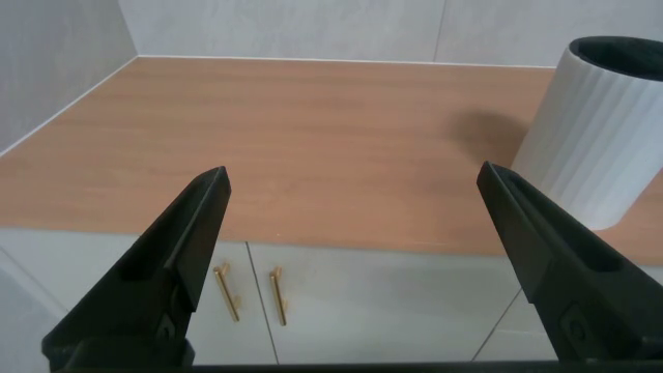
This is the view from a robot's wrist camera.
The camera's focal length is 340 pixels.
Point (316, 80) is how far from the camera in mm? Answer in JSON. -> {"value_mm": 789}
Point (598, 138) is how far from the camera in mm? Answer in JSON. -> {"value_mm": 372}
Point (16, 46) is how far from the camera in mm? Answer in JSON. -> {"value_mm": 582}
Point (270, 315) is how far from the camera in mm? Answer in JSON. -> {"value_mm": 614}
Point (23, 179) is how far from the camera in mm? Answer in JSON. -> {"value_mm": 512}
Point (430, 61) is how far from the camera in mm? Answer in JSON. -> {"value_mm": 880}
